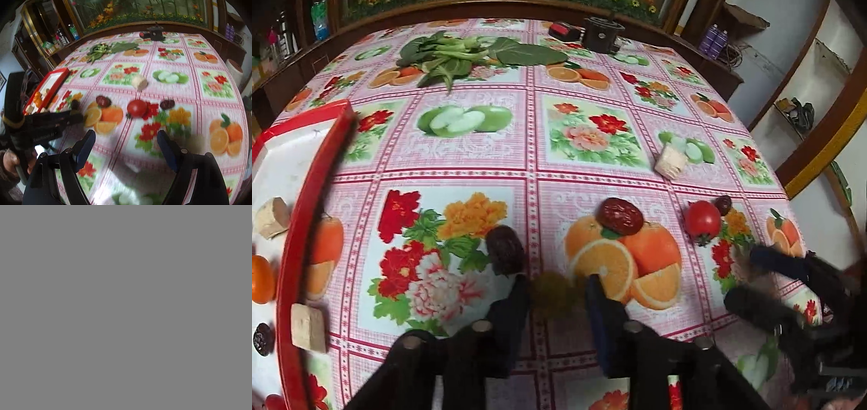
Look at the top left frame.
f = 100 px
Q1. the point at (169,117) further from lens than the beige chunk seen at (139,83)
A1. No

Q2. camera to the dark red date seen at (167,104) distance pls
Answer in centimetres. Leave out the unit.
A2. 14.8

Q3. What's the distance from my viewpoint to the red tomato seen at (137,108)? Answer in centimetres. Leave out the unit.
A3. 14.6

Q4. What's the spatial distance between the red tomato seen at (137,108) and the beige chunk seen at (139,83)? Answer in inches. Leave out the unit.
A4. 2.2

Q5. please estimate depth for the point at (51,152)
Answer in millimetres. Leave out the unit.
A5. 159

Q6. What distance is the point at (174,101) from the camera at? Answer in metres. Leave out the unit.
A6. 0.149

